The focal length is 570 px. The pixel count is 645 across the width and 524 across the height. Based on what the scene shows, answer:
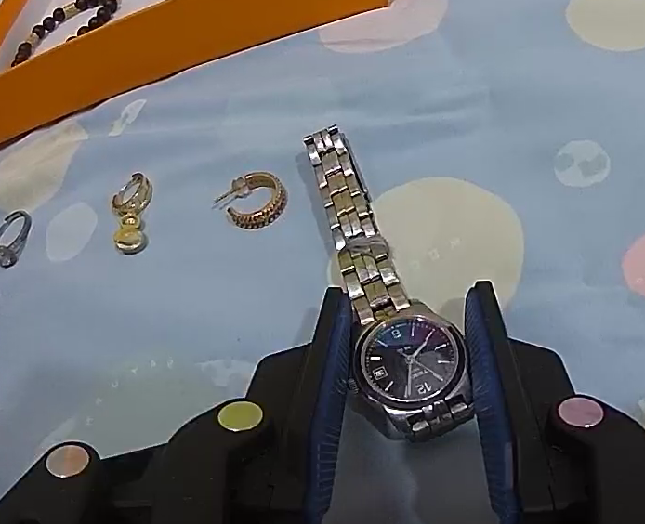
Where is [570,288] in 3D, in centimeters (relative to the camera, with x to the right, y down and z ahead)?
(5.5, 0.7, 12.1)

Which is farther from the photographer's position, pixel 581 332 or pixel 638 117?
pixel 638 117

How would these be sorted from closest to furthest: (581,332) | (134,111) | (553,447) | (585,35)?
(553,447) → (581,332) → (585,35) → (134,111)

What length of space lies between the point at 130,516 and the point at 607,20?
0.608ft

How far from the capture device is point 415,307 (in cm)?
12.2

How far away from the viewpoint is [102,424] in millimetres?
143

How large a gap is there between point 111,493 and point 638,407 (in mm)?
97

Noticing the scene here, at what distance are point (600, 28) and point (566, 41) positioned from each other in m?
0.014

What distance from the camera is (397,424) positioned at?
0.376ft

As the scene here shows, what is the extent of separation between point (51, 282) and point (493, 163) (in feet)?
0.471

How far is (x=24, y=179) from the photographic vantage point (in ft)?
0.695

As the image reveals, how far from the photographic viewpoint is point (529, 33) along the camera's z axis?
16.6cm

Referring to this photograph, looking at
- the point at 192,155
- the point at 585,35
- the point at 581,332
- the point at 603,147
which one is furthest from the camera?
the point at 192,155

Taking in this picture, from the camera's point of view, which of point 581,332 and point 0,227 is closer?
point 581,332

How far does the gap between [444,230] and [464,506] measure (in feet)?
0.219

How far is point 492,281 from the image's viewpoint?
0.421 feet

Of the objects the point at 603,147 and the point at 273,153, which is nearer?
the point at 603,147

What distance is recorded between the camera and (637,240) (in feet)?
0.393

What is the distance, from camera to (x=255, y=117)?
185 mm

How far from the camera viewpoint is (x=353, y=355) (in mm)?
118

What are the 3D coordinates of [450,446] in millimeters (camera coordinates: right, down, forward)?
(25, 39, 113)

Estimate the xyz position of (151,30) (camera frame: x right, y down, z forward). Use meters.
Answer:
(-0.066, -0.084, 0.197)
